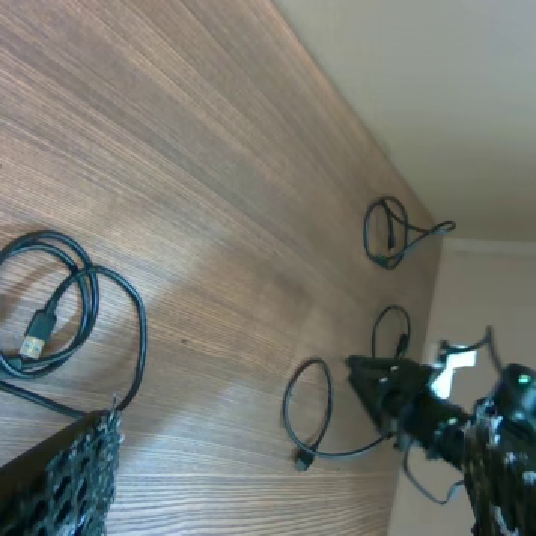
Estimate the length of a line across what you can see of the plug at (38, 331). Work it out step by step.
Actual size ≈ 3.1 cm
Edges: (27, 355), (48, 312)
Size in pixels = √((48 - 27)² + (355 - 312)²) = 48 px
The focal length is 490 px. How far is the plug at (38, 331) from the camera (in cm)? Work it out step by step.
Distance from the camera = focal length × actual size / size in pixels = 490 × 3.1 / 48 = 31.6 cm
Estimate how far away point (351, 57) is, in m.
0.601
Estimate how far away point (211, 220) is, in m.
0.485
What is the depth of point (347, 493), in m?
0.772
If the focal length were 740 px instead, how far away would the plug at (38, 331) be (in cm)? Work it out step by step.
Distance from the camera = focal length × actual size / size in pixels = 740 × 3.1 / 48 = 47.8 cm
